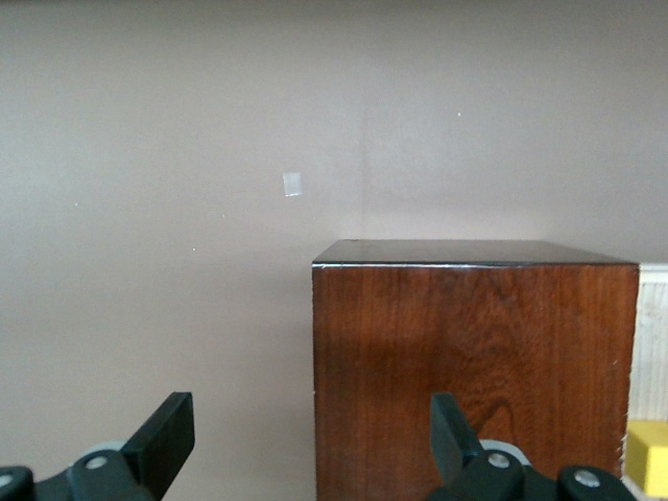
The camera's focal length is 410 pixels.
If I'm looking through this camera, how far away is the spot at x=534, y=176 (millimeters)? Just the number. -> 503
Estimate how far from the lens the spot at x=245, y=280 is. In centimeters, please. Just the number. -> 55.9
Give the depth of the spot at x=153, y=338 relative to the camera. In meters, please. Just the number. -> 0.583
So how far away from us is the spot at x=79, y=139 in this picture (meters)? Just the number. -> 0.560
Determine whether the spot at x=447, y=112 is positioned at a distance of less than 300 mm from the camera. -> No
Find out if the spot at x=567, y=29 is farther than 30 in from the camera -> No
